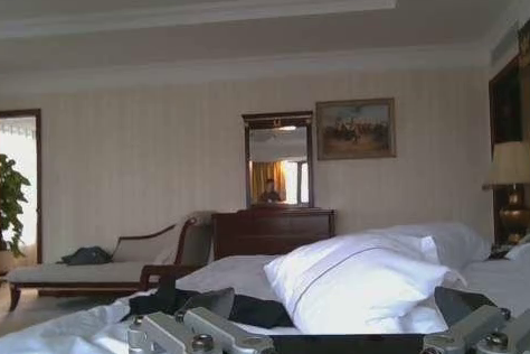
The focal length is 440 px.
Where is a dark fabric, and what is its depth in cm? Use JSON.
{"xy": [94, 255], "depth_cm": 424.5}
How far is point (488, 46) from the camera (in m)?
4.13
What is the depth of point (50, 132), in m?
4.60
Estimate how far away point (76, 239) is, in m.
4.54
